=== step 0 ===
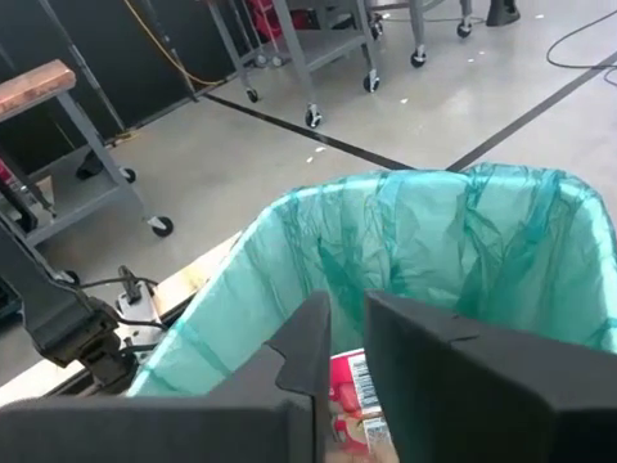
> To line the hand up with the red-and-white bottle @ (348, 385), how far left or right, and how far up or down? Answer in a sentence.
Move 0.017 m to the right and 0.121 m down.
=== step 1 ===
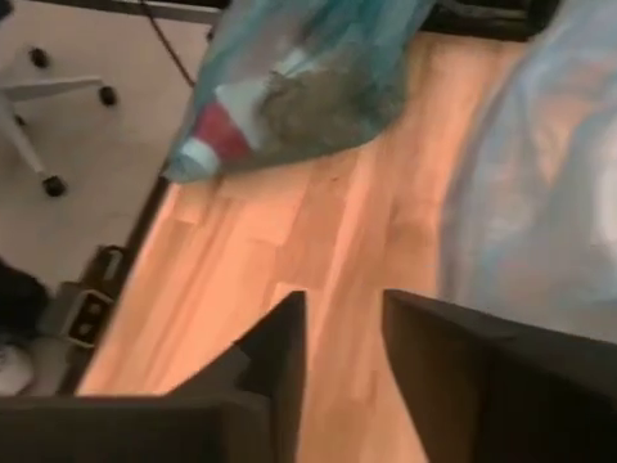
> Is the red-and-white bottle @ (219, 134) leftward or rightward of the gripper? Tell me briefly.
Looks like left.
